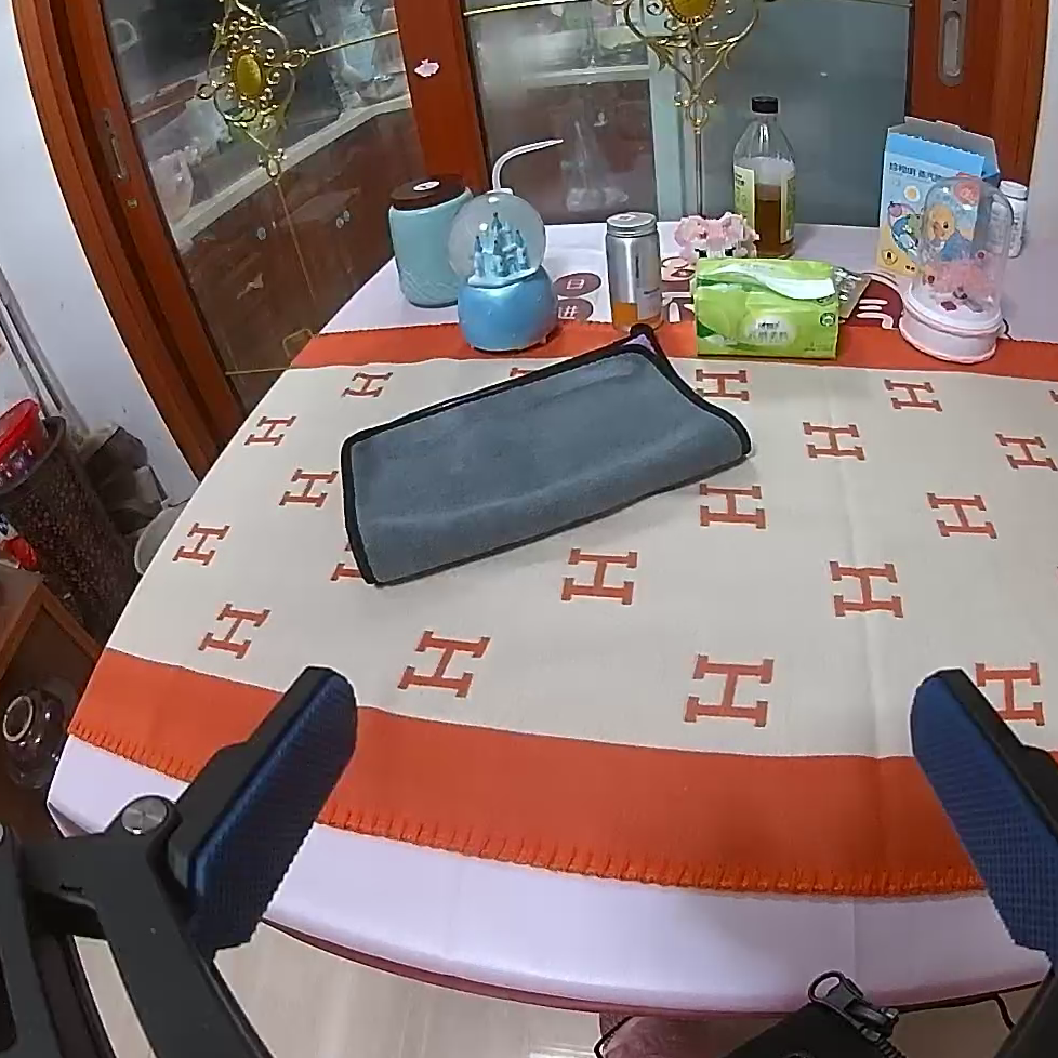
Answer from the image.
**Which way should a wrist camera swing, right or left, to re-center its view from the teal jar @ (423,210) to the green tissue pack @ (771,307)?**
right

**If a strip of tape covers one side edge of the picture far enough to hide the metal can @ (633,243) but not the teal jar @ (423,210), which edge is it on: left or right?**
right

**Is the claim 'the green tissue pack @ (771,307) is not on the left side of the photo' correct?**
yes

